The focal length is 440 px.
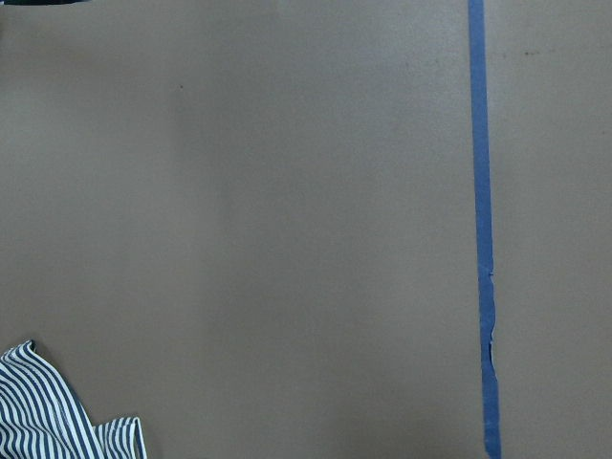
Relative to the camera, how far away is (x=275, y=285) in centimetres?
31.9

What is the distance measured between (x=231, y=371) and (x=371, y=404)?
10.1cm

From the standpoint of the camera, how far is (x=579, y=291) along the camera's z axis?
286 mm

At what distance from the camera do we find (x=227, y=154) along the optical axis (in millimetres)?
331

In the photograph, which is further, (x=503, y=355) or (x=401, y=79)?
(x=401, y=79)

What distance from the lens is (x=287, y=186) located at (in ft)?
1.057

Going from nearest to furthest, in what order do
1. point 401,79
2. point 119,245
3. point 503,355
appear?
1. point 503,355
2. point 401,79
3. point 119,245

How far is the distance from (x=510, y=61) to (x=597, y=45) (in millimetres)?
56

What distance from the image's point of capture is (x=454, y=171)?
30.4 cm

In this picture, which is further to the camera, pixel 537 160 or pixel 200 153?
pixel 200 153

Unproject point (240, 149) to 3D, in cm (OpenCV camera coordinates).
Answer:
(-5.0, -5.9, 33.0)

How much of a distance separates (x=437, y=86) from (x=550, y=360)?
0.650 ft

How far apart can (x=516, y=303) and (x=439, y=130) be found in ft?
0.418

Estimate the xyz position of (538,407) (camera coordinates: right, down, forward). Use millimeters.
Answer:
(150, 116, 285)

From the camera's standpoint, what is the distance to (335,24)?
324 millimetres

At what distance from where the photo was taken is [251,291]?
321 mm

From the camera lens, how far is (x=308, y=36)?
32.7 cm

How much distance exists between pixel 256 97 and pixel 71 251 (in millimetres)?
188

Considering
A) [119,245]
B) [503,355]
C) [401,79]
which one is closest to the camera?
[503,355]

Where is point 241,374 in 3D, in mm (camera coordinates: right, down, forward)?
(-47, 105, 318)

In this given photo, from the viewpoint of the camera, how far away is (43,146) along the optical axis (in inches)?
14.01

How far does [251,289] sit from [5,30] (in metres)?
0.302

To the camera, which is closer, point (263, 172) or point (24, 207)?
point (263, 172)
